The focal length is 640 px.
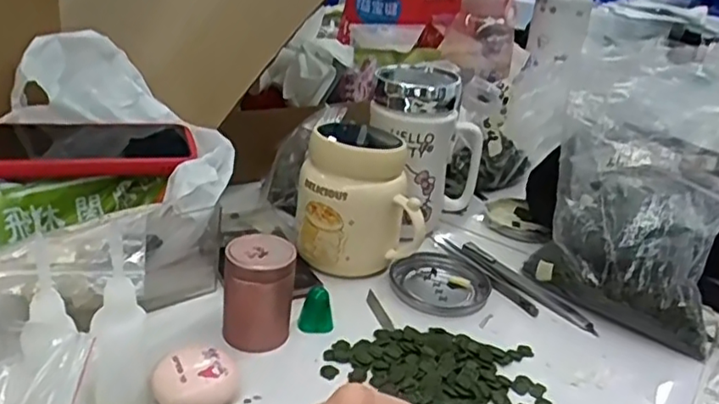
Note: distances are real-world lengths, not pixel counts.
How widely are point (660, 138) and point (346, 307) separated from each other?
0.31m

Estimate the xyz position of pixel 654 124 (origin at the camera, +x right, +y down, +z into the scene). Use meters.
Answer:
(0.246, -0.065, 0.535)

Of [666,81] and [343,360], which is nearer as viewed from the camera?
[343,360]

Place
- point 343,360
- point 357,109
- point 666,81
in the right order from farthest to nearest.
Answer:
point 357,109, point 666,81, point 343,360

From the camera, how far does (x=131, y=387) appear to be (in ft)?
1.16

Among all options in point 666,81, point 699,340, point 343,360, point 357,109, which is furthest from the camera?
point 357,109

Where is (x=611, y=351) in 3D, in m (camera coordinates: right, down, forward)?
(0.184, 0.109, 0.467)

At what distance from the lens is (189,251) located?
1.475 feet

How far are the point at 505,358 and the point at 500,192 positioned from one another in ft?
0.94

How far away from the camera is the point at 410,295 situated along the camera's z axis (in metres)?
0.50

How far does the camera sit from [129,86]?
53.1cm

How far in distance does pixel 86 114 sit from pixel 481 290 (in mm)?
346

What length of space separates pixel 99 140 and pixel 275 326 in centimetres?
25.7

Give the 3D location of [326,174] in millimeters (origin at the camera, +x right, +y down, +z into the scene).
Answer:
(-25, -21, 483)

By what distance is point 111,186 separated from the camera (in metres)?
0.46

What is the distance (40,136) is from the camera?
51.8 cm

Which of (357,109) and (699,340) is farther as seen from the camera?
(357,109)

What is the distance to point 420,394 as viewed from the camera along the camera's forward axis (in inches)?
15.67

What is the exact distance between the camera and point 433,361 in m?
0.42

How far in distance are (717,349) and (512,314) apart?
154 mm

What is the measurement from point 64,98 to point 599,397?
17.60 inches

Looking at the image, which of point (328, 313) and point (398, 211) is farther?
point (398, 211)

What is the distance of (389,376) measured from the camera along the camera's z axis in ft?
1.34
